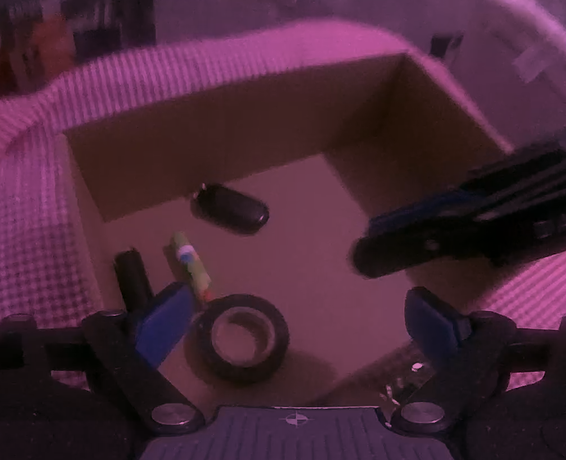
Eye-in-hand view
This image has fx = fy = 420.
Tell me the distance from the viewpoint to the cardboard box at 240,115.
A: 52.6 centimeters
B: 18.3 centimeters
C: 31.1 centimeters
C

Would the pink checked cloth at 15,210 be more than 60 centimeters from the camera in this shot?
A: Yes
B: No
B

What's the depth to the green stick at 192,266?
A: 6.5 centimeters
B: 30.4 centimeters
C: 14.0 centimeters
B

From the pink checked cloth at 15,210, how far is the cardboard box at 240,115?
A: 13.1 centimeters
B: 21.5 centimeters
B

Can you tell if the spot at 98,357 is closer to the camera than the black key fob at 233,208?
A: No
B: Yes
B

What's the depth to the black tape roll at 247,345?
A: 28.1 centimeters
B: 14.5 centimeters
A

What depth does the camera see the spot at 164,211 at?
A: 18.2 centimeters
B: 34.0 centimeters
B

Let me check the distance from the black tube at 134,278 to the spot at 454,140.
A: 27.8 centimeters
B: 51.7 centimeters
A

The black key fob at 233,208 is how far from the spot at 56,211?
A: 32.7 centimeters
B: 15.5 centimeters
B

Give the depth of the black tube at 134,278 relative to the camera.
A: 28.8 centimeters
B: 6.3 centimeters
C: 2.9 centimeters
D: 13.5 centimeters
A

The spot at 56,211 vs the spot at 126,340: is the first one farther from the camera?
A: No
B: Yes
B

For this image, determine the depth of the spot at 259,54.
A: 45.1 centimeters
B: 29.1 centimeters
A

